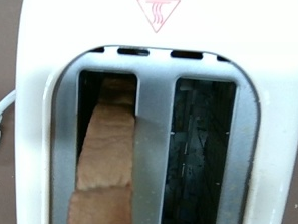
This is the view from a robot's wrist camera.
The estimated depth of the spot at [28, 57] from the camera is 16.6 centimeters.
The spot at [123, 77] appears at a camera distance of 18.4 centimeters.
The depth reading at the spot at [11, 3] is 31.9 centimeters.
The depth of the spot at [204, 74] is 16.8 centimeters.
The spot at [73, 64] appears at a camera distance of 16.8 centimeters.
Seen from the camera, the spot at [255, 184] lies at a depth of 17.2 centimeters.
